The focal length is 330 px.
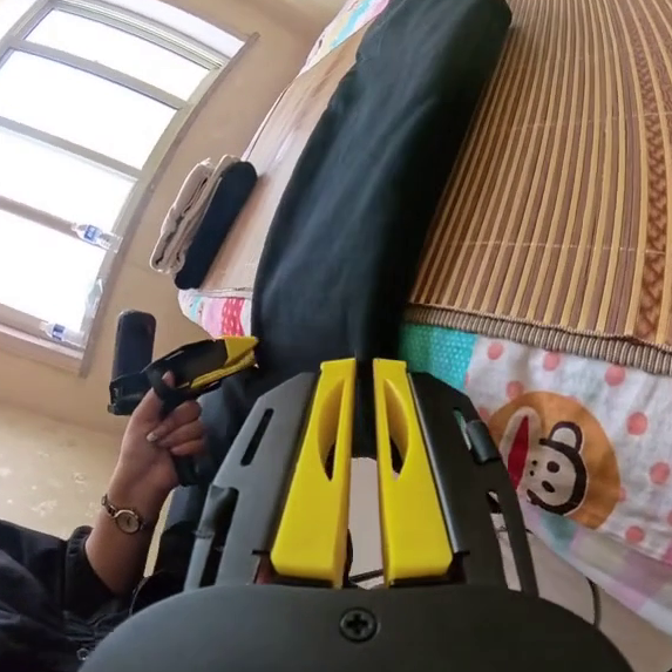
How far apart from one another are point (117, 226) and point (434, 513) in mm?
2063

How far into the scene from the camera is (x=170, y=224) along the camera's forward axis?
2.747 ft

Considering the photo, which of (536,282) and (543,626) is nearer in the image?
(543,626)

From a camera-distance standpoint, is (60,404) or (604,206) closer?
(604,206)

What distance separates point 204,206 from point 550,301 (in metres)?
0.913

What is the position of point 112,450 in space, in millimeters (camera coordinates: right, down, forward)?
(-1218, 582, 1467)

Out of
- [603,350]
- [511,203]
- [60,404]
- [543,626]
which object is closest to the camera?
[543,626]

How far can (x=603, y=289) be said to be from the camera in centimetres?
13.4

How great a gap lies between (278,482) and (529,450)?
149 mm

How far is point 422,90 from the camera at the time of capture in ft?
0.824

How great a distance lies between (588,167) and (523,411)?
6.50 inches

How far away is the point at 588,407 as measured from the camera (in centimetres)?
12.7

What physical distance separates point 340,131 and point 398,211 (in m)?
0.219

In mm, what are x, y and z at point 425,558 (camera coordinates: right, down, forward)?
(18, 44, 54)

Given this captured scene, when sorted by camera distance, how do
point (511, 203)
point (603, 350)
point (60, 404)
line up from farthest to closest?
point (60, 404), point (511, 203), point (603, 350)

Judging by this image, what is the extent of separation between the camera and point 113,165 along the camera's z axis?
155.8 cm

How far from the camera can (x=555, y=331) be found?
0.484ft

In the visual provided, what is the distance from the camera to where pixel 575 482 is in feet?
0.428

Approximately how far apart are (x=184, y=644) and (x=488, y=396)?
17.8 centimetres

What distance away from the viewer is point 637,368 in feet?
0.362

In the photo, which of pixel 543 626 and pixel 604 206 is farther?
pixel 604 206

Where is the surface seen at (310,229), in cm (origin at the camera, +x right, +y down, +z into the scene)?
(-2.7, -11.0, 33.1)

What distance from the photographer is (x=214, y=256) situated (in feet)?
2.950
